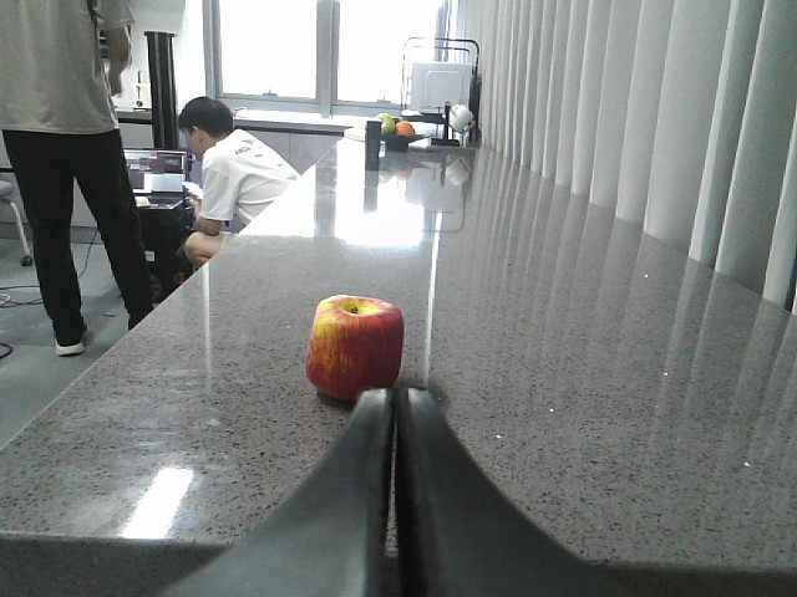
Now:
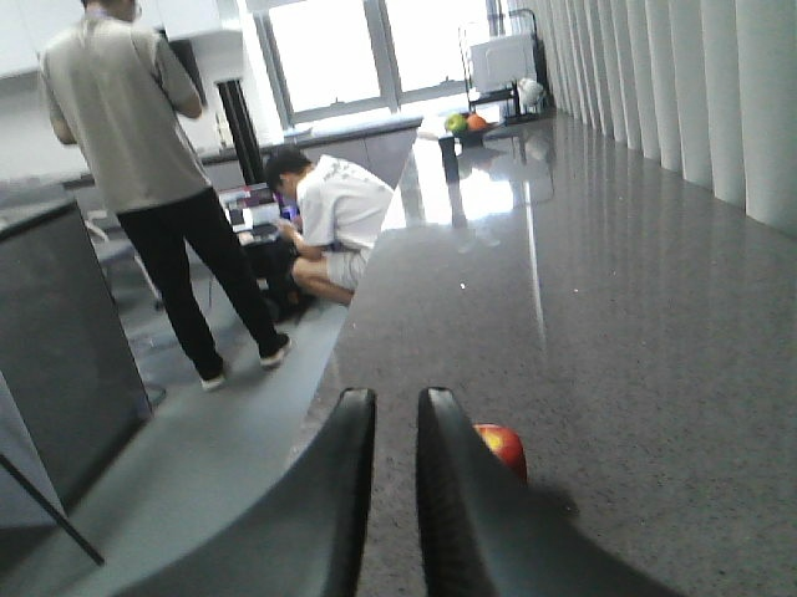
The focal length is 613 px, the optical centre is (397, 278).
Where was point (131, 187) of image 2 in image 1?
[29, 105]
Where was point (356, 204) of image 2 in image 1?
[264, 186]
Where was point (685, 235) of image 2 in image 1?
[585, 238]
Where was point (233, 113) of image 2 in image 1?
[157, 69]
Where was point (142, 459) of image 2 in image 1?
out of view
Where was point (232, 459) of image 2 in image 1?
hidden
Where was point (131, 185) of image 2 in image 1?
[29, 103]
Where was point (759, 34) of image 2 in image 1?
[686, 52]
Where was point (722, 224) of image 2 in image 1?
[619, 236]
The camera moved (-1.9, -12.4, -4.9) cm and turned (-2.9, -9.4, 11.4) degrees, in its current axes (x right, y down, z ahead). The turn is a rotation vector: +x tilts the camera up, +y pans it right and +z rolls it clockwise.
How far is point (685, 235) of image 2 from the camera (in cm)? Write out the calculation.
Same point in image 1: (585, 238)
Lens distortion: small
Corrected for the turn = (585, 238) rotated by (2.9, 9.4, -11.4) degrees = (687, 154)
Shift in y = 154 - 235 = -81 px
Pixels from centre = 154 - 278 = -124 px
Depth = (focal length * move down - pixels from centre * move ahead) / shift = (613 * (-12.4) - (-124) * (-4.9)) / (-81) = (-7601.2 - 607.6) / (-81) = -8208.8 / (-81) = 101.3 cm
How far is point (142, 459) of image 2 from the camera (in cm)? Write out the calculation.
Same point in image 1: out of view, so can't triangulate
Depth by eye ≈ 229.6 cm
